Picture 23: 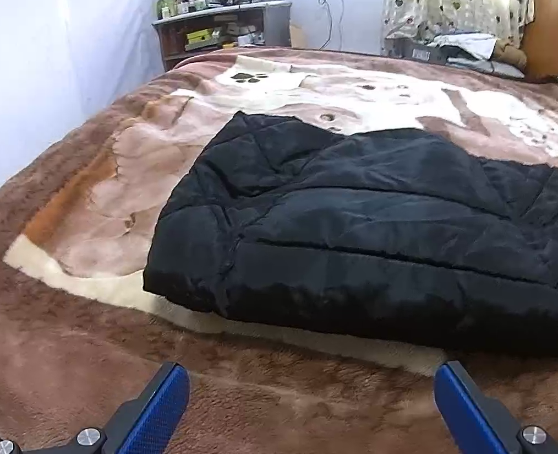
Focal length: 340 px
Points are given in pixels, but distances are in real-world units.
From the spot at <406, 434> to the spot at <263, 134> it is 36cm.
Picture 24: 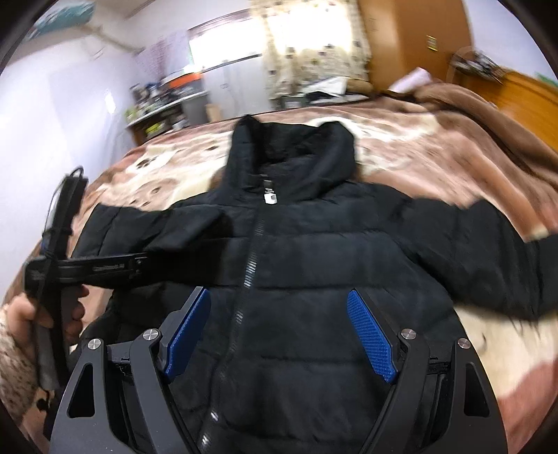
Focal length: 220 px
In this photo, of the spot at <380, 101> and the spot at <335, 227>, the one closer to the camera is the spot at <335, 227>.
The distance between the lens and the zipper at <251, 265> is 26cm.
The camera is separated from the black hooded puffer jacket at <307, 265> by 24cm.
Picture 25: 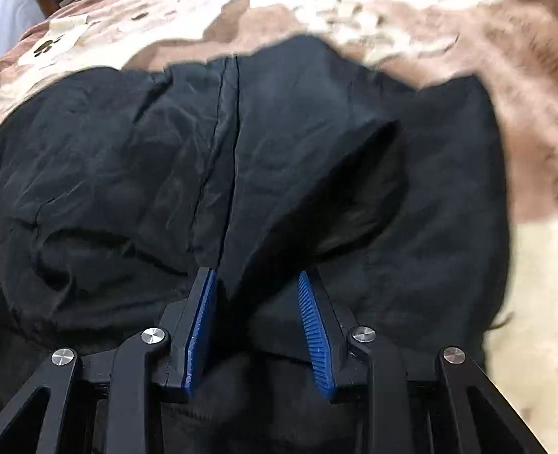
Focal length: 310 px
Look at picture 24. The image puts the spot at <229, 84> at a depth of 161cm.
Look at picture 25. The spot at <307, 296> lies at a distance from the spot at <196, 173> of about 9cm.
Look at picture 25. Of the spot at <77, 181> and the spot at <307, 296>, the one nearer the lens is the spot at <307, 296>.
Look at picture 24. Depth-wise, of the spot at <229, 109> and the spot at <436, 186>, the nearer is the spot at <436, 186>.
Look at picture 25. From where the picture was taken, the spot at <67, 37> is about 60cm away.
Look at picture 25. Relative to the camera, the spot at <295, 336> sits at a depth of 14cm.
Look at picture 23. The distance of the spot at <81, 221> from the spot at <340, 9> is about 205cm.
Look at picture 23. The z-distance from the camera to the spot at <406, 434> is 22cm.
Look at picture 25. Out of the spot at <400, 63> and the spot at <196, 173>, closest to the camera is the spot at <196, 173>.
